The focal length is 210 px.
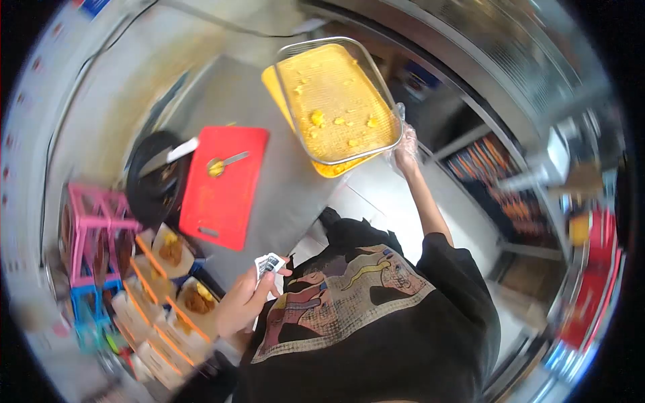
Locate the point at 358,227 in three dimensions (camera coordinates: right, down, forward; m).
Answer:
(0.168, 0.095, 0.791)

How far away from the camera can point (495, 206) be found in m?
1.027

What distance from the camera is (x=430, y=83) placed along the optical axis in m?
0.950

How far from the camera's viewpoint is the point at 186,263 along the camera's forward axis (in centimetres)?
53.5

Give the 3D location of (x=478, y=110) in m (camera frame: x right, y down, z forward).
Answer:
(0.614, -0.349, 0.534)

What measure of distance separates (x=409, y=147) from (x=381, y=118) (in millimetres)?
98

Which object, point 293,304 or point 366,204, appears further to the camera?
point 366,204

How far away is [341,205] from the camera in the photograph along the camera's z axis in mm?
1272

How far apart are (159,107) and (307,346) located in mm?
816

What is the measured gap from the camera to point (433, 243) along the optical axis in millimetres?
338

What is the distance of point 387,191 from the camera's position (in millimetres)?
1457

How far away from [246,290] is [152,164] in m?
0.574

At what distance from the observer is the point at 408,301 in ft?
0.680

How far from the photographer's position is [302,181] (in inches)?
21.69

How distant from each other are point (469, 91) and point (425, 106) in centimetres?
62.5

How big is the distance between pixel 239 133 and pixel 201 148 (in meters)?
0.136

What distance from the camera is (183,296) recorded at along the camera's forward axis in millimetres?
492

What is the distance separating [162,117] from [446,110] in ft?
4.910

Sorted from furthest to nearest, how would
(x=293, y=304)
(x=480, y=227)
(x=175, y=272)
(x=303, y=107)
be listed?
(x=480, y=227)
(x=175, y=272)
(x=303, y=107)
(x=293, y=304)

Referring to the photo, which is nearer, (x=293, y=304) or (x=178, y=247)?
(x=293, y=304)

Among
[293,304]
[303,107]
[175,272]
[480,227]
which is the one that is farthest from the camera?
[480,227]

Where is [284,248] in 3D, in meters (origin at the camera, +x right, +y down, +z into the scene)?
(-0.079, 0.120, 0.538)

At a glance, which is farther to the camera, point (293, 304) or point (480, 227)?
point (480, 227)
